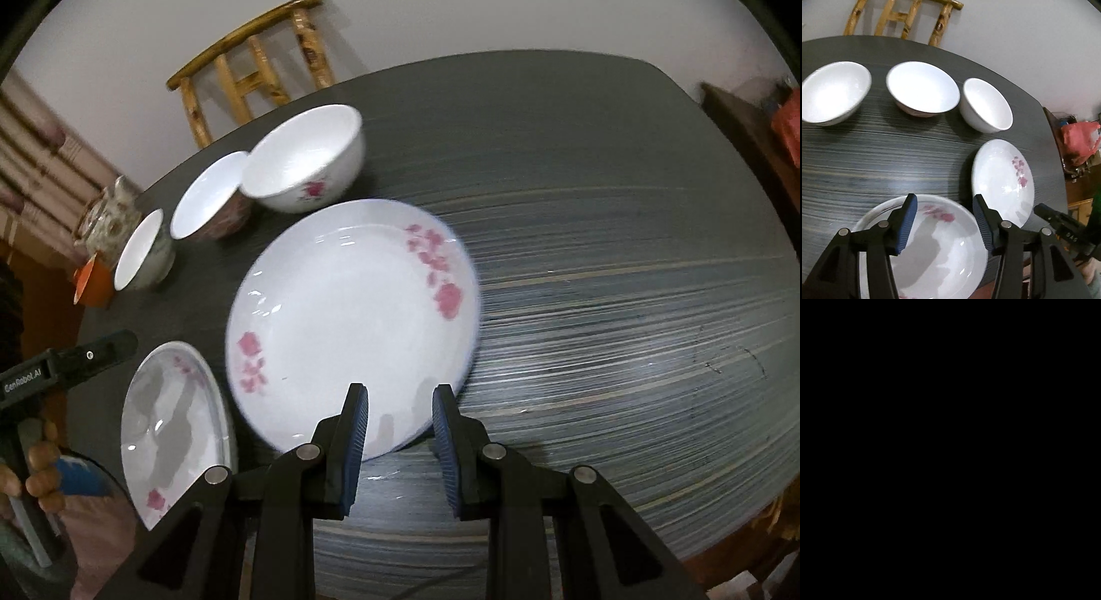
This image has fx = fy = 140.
Say the depth of the dark round table near (855, 161). Give it in inches.
around 6.1 inches

Camera-to-spot at (856, 221) range? Give it in inches.
around 5.0 inches

Pick the nearer of the spot at (930, 123) and the spot at (1016, 157).
the spot at (930, 123)

So how far away from us is the spot at (858, 174) in this picture? Give it in inches.
around 5.9 inches

